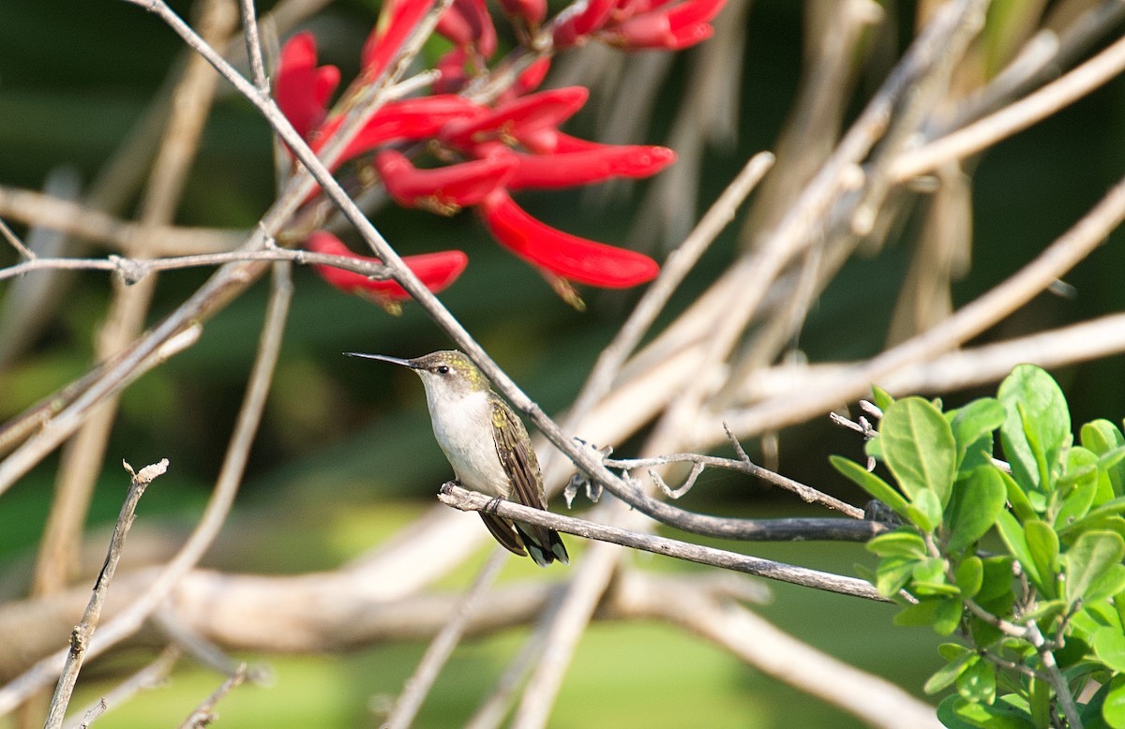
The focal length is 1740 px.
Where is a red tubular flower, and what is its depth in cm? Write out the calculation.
Location: (562, 248)
Edges: (479, 208), (648, 280)
Apparent size = √((648 − 479)² + (280 − 208)²) = 184 px
Real size ≈ 4.5 cm
Depth = focal length × real size / apparent size = 1740 × 4.5 / 184 = 42.6 cm
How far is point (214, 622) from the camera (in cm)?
56.3
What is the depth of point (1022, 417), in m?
0.314
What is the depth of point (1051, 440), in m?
0.317
